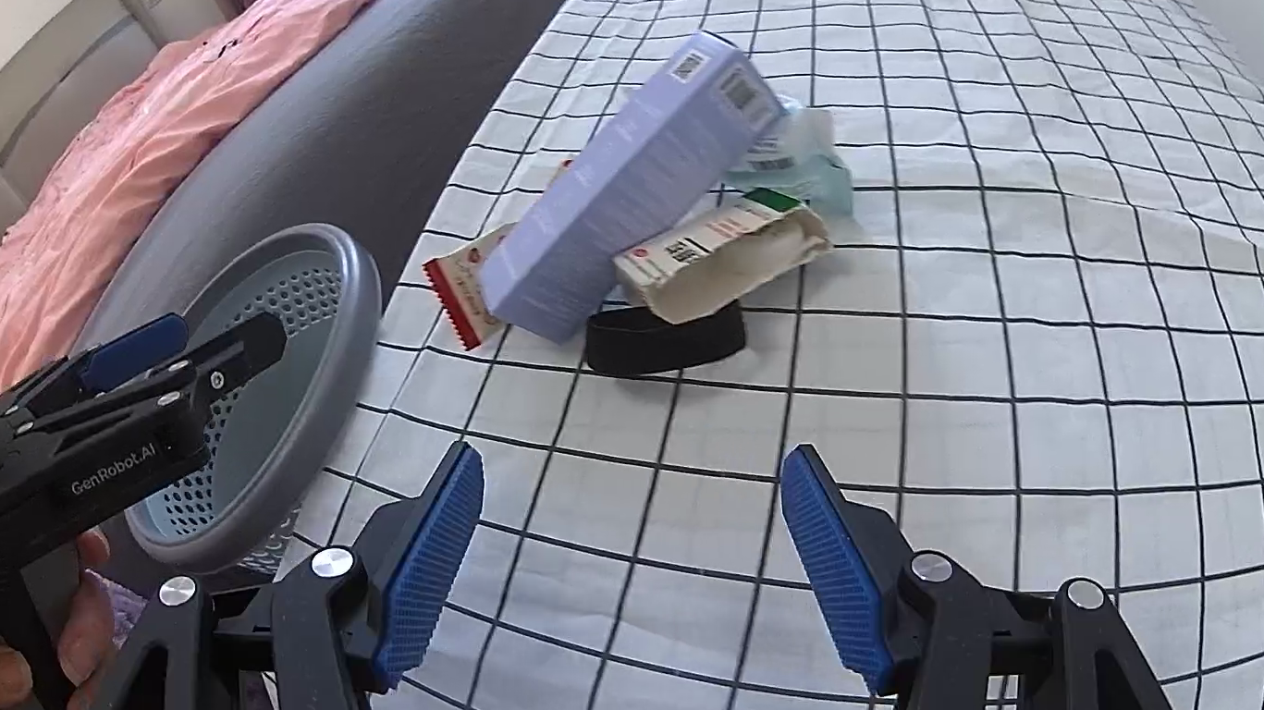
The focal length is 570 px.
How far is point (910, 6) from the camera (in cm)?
37.5
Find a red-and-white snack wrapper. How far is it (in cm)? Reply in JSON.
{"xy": [467, 291], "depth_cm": 26.8}
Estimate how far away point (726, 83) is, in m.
0.208
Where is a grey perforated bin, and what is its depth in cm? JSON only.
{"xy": [337, 356], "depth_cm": 26.9}
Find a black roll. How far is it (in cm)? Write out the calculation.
Position in the image: (666, 342)
Edges: (585, 344), (746, 337)
Apparent size = √((746 - 585)² + (344 - 337)²) = 161 px
Real size ≈ 6.4 cm
Distance = focal length · real size / apparent size = 570 · 6.4 / 161 = 22.7 cm
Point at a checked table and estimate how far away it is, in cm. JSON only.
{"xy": [1003, 337], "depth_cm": 20.3}
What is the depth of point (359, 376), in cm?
27.5
